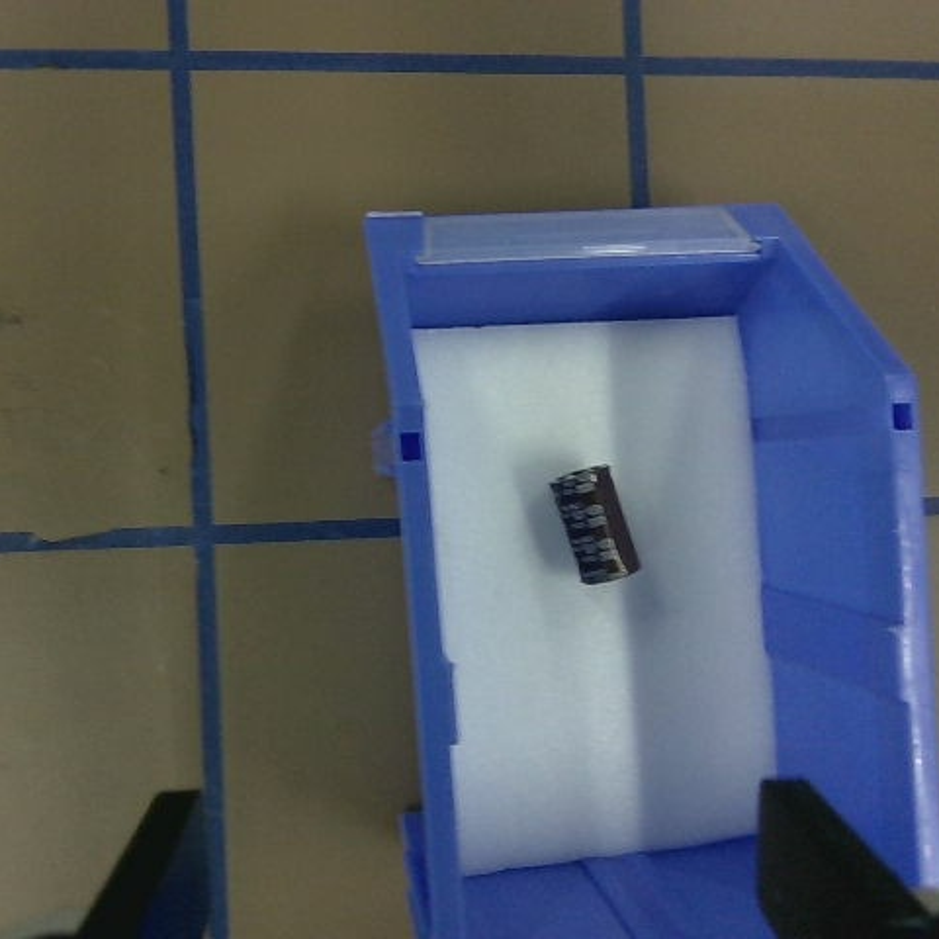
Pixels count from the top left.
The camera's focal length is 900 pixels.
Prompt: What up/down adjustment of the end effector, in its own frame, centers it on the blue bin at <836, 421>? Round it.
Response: 0.06 meters up

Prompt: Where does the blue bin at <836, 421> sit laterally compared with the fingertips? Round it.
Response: 0.18 meters to the right

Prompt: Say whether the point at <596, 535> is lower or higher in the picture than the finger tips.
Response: higher

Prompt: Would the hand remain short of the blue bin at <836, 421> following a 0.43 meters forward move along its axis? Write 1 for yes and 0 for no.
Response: 0

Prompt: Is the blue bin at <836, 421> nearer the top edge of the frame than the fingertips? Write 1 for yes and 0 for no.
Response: 1

